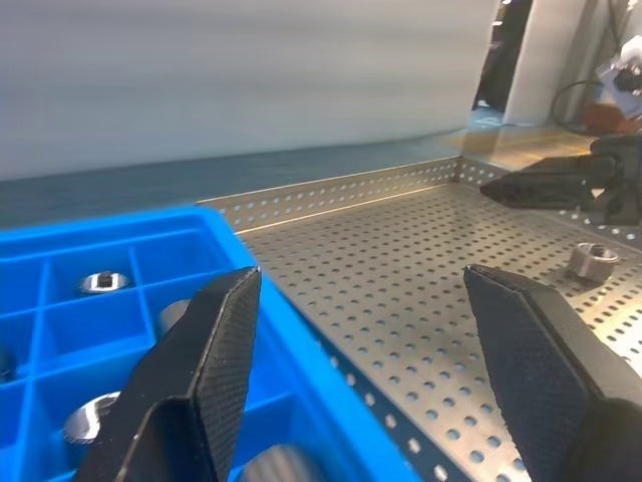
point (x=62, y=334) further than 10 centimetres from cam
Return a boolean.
True

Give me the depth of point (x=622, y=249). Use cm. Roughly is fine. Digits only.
41

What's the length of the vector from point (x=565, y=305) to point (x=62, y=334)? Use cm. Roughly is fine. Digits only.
24

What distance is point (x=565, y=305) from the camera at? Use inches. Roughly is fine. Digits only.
3

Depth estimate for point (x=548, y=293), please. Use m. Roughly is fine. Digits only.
0.08

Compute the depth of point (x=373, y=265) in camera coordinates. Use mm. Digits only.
359

